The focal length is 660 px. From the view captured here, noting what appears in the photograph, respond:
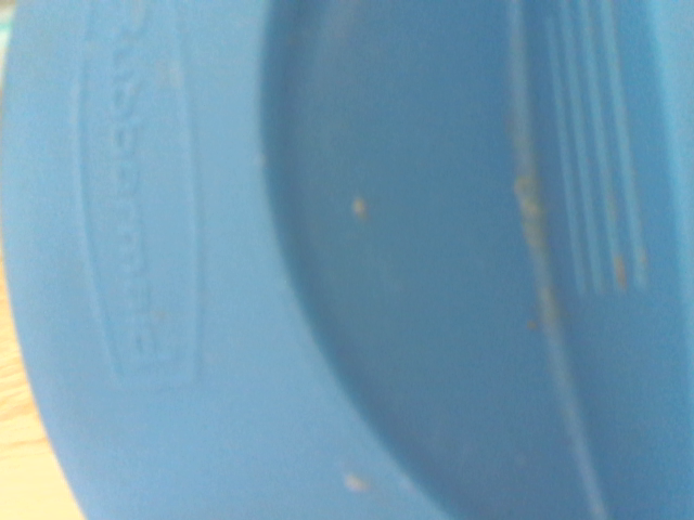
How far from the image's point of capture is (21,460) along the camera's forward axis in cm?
33.8

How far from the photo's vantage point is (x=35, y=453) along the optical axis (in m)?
0.338

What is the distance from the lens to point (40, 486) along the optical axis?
0.336 m

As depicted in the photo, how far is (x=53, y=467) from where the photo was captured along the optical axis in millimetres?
337

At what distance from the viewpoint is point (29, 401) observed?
1.119ft

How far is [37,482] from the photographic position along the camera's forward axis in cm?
33.7

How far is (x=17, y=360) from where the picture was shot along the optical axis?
1.129 feet

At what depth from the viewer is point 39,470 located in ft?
1.106

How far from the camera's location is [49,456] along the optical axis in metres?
0.338
